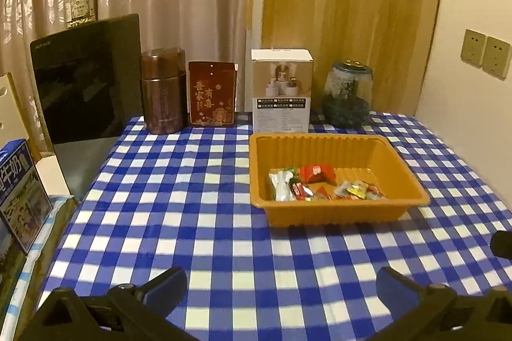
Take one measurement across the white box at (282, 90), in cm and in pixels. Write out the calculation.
Physical span ≈ 13.0 cm
Edges: (252, 90), (311, 90)
Span in pixels = 311 − 252 = 59 px
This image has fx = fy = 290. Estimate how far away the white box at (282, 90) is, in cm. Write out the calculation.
Distance from the camera = focal length × physical span / span in pixels = 290 × 13.0 / 59 = 63.9 cm
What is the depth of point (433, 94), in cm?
74.7
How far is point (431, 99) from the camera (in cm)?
76.4
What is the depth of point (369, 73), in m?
0.638
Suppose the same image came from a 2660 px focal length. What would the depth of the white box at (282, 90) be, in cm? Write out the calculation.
Distance from the camera = focal length × physical span / span in pixels = 2660 × 13.0 / 59 = 586.1 cm
